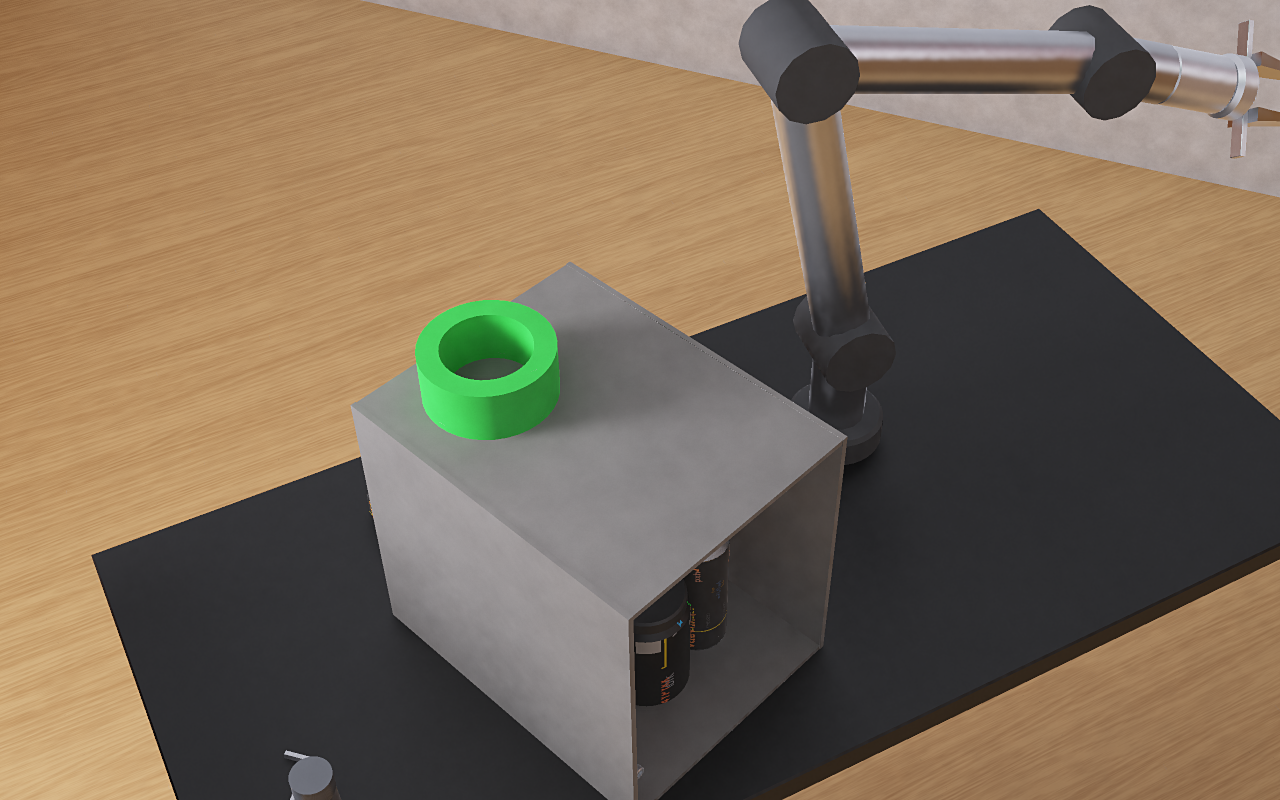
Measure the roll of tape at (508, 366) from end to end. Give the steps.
Physical size ≈ 11.0 cm
Edge pixels: (419, 380), (558, 359)
Size in the image = √((558 - 419)² + (380 - 359)²) = 141 px
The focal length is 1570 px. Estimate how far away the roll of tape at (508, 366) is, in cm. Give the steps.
Distance from the camera = focal length × physical size / size in the image = 1570 × 11.0 / 141 = 122.5 cm
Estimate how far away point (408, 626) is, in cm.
144.7
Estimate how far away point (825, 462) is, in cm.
126.4
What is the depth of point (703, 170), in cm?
345.6
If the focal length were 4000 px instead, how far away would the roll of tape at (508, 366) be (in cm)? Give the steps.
Distance from the camera = focal length × physical size / size in the image = 4000 × 11.0 / 141 = 312.1 cm
